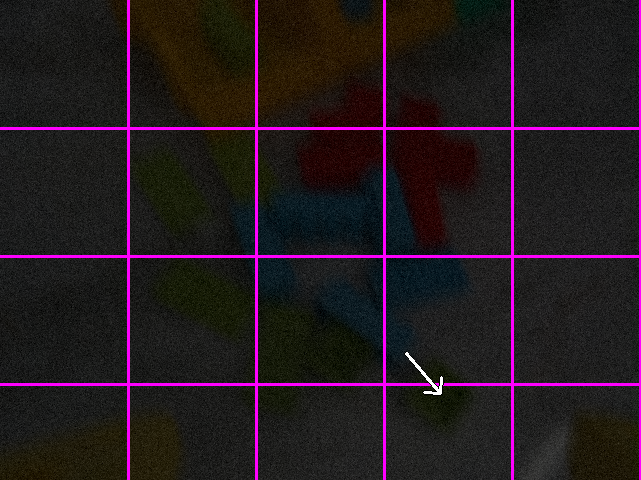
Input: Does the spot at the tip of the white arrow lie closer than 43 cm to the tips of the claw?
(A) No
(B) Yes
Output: B
